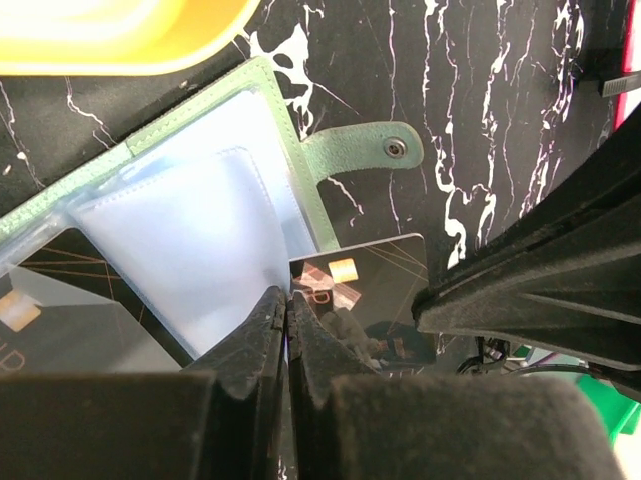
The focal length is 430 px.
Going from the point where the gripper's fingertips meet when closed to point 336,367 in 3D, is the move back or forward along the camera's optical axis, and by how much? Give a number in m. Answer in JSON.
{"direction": "back", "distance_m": 0.069}

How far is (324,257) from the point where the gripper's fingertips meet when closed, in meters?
0.019

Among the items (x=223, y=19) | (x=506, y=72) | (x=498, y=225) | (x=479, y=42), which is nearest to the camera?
(x=223, y=19)

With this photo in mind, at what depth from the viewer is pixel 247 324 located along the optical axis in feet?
0.340

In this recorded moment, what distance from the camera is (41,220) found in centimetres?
12.3

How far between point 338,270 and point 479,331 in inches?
2.37

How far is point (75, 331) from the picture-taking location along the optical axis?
0.134 m

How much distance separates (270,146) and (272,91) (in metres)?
0.021

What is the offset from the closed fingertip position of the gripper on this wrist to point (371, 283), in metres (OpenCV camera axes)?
(0.030, -0.004, 0.005)

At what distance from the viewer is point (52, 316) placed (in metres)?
0.128

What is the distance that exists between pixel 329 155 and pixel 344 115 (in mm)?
19

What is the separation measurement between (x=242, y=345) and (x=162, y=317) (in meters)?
0.075

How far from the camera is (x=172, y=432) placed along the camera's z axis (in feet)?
0.098

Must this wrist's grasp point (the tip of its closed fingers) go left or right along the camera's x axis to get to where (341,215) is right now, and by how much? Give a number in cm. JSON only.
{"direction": "right", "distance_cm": 2.2}

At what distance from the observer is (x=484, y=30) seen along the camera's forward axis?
25.1cm

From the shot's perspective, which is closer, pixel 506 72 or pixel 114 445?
pixel 114 445

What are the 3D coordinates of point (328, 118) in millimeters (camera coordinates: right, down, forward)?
(3, -53, 190)

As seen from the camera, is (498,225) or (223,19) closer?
(223,19)

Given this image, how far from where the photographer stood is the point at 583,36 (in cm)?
34.5

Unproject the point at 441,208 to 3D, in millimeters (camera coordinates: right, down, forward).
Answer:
(75, -20, 278)

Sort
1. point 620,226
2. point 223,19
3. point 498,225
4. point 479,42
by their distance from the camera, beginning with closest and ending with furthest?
1. point 223,19
2. point 620,226
3. point 479,42
4. point 498,225

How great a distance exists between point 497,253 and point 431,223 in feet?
0.411

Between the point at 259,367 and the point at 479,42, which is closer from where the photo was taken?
the point at 259,367

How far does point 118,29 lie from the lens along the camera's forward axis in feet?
0.391

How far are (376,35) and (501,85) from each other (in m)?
0.126

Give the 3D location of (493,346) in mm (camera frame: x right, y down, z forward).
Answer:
(156, 97, 402)

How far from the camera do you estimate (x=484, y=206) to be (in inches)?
12.51
